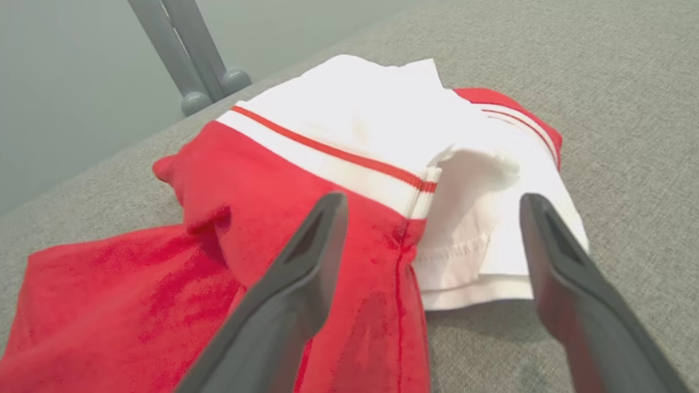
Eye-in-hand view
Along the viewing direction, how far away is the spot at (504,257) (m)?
Around 0.145 meters.
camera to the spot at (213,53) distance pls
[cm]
Around 63.5 centimeters.
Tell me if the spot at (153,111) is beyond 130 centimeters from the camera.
No
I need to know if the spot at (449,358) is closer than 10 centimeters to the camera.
No
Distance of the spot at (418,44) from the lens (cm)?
Roughly 34.6 centimeters from the viewpoint.
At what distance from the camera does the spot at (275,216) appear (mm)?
Looks like 166 millimeters.
